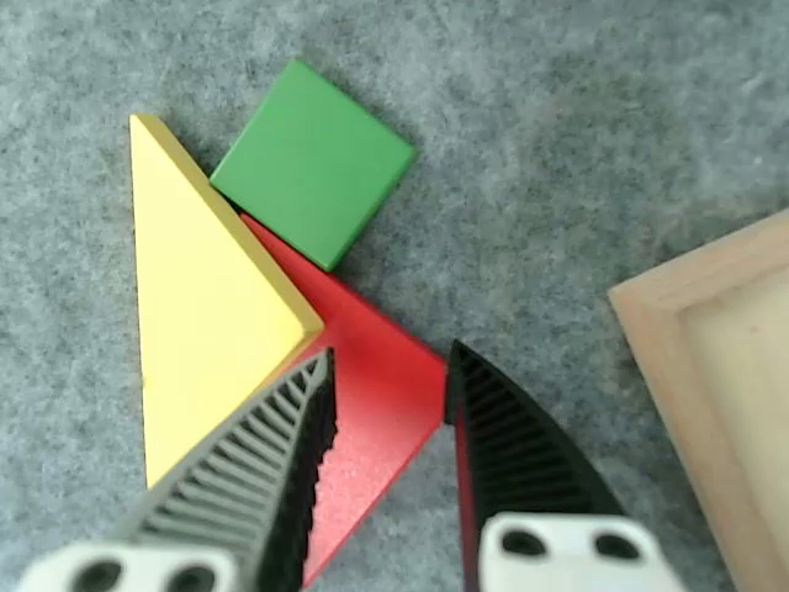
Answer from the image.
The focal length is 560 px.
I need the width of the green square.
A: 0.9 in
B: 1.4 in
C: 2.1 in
B
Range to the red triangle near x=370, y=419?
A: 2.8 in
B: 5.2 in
B
